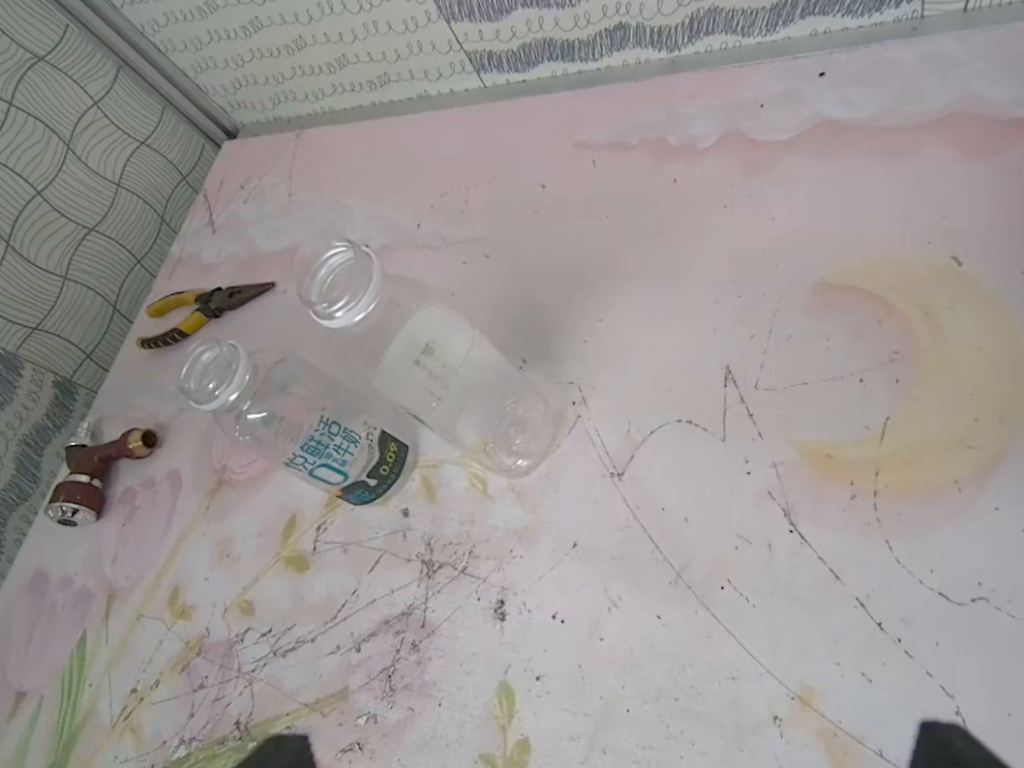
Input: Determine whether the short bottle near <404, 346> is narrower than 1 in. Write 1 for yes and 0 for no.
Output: 0
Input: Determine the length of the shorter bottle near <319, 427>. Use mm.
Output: About 157 mm
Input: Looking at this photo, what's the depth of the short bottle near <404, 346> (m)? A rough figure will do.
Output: About 0.33 m
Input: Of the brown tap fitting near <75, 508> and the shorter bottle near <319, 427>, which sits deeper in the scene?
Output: The brown tap fitting
